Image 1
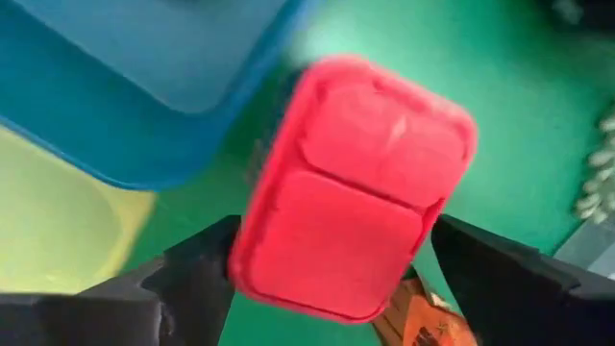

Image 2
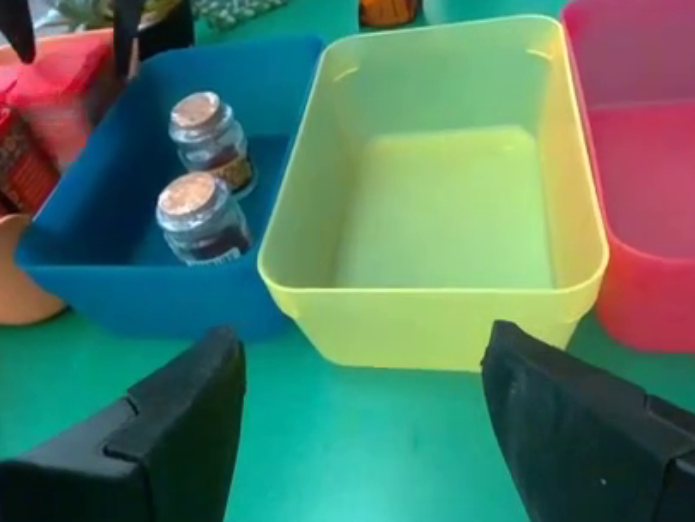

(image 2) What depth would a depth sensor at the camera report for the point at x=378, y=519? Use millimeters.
221
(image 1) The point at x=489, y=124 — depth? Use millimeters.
156
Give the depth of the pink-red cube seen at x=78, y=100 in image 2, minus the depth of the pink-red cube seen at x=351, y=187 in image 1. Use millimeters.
248
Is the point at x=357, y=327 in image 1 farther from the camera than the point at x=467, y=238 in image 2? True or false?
False.
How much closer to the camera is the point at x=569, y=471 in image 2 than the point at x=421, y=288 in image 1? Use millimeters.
99
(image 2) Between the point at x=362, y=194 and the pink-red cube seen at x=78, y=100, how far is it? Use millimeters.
179
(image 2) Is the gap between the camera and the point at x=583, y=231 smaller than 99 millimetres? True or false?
False.
